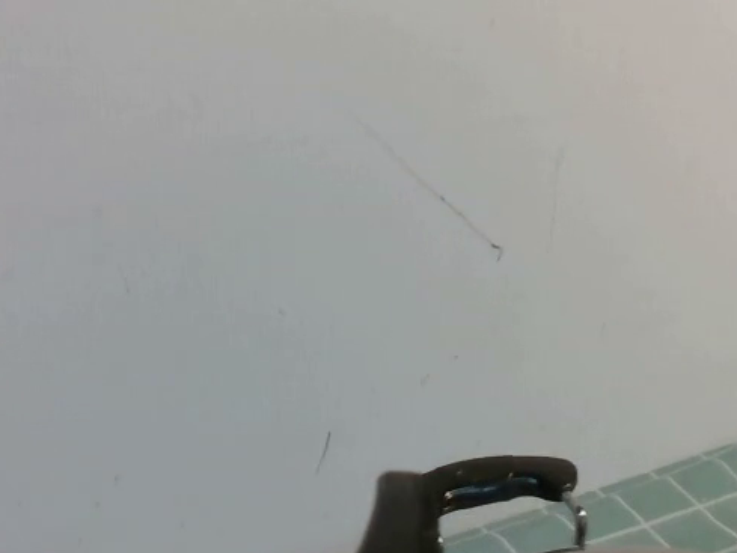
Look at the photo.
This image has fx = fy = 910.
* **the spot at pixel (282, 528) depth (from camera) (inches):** 20.9
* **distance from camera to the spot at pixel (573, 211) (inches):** 22.3
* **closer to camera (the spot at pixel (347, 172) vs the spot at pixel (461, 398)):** spot at pixel (347, 172)
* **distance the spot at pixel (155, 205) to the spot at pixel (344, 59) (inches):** 4.7
